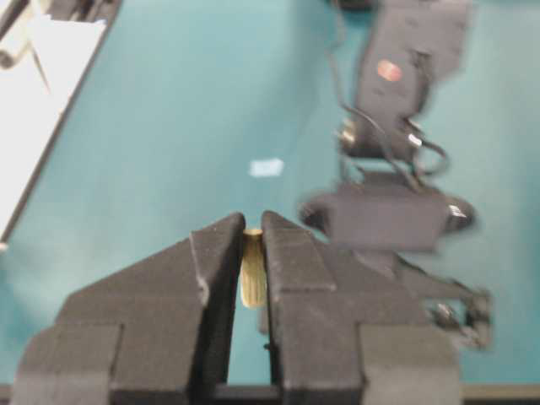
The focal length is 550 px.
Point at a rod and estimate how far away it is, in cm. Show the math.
Position in the image: (251, 273)
Edge pixels: (251, 229), (254, 308)
Size in pixels = sqrt((254 - 251)^2 + (308 - 229)^2) = 79 px
Physical size: about 2.1 cm
Depth = focal length * physical size / size in pixels = 550 * 2.1 / 79 = 14.6 cm
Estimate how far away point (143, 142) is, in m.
0.56
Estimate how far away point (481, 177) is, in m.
0.50
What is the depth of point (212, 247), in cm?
11.8
